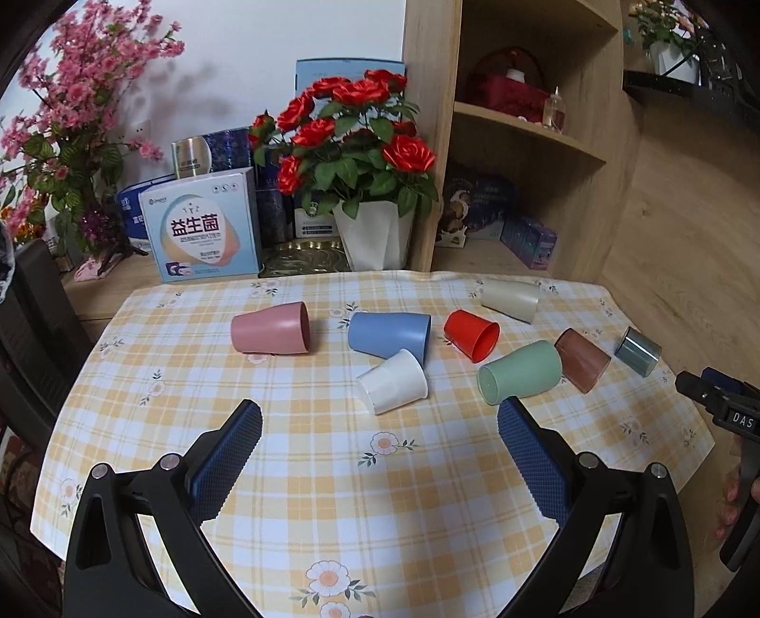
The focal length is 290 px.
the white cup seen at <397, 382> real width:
0.054 meters
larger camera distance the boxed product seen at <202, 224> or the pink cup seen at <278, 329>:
The boxed product
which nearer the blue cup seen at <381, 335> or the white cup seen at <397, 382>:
The white cup
